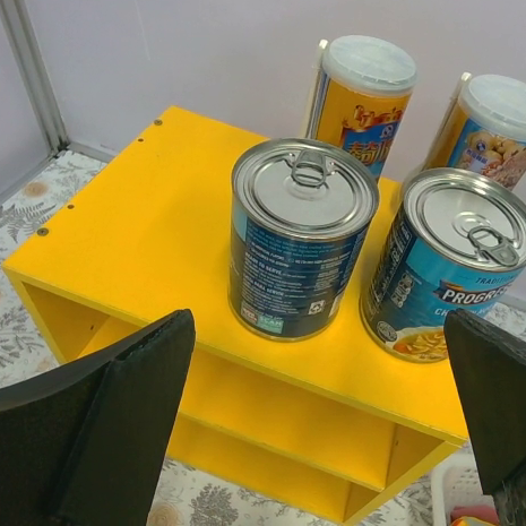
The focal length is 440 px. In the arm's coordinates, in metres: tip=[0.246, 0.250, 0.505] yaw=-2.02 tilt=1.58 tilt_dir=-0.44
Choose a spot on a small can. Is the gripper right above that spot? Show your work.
Small can: at (465, 236)
Spot straight below the gripper: (279, 454)
Error right in the image ≈ 0.093 m
Error up in the image ≈ 0.096 m
Image right, in the arm's axes = (cos(yaw), sin(yaw)) = (cos(-2.02), sin(-2.02)) = (-0.434, -0.901)
Image up, in the arm's axes = (-sin(yaw), cos(yaw)) = (0.901, -0.434)
Move = error right × image right + error up × image up = 0.093 × (-0.434, -0.901) + 0.096 × (0.901, -0.434) = (0.046, -0.125) m
Target = tip + move = (0.246, 0.250) + (0.046, -0.125) = (0.292, 0.125) m
Length of the move = √(0.046² + (-0.125)²) = 0.133 m
Lined up (within 0.02 m)? 0.133 ≥ 0.02, so no
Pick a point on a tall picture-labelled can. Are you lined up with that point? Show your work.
Tall picture-labelled can: at (367, 76)
Spot straight below the gripper: (279, 454)
Error right in the image ≈ 0.030 m
Error up in the image ≈ 0.191 m
Image right, in the arm's axes = (cos(yaw), sin(yaw)) = (cos(-2.02), sin(-2.02)) = (-0.434, -0.901)
Image up, in the arm's axes = (-sin(yaw), cos(yaw)) = (0.901, -0.434)
Move = error right × image right + error up × image up = 0.030 × (-0.434, -0.901) + 0.191 × (0.901, -0.434) = (0.159, -0.110) m
Target = tip + move = (0.246, 0.250) + (0.159, -0.110) = (0.405, 0.140) m
Length of the move = √(0.159² + (-0.110)²) = 0.193 m
Lined up (within 0.02 m)? 0.193 ≥ 0.02, so no
